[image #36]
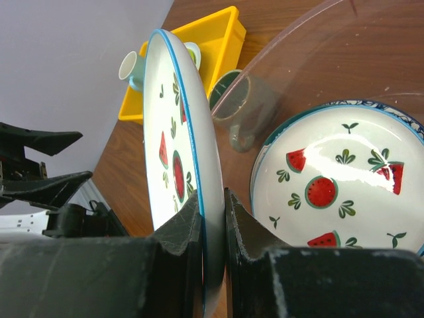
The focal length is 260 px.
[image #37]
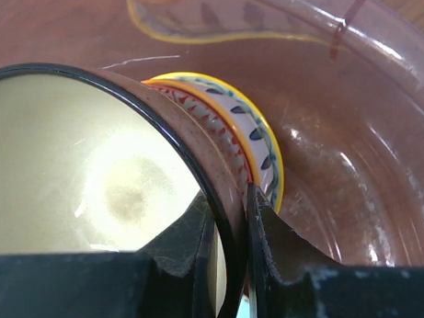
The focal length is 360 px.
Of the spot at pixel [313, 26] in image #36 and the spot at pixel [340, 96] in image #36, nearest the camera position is the spot at pixel [313, 26] in image #36.
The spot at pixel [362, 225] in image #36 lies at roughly 26.4 centimeters from the camera.
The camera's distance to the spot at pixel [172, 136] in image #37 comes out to 11.0 centimeters.
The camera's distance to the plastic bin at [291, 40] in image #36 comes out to 28.5 centimeters.
